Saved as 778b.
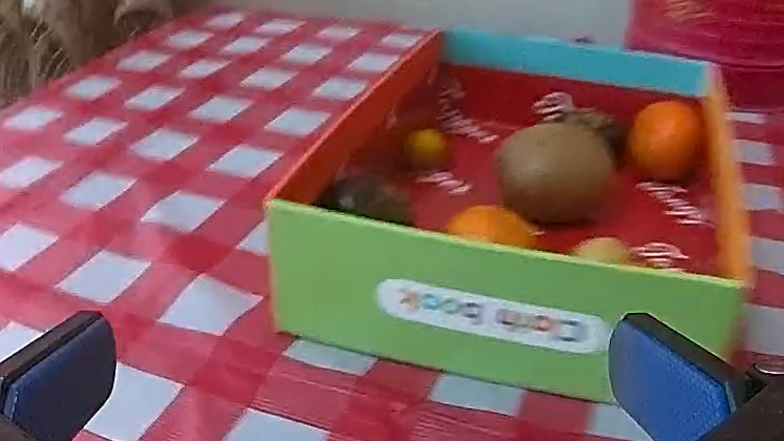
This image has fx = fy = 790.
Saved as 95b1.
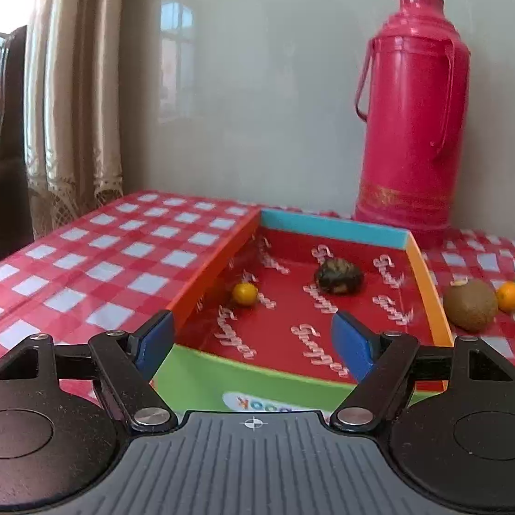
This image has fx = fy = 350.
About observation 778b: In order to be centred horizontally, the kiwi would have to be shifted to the left.
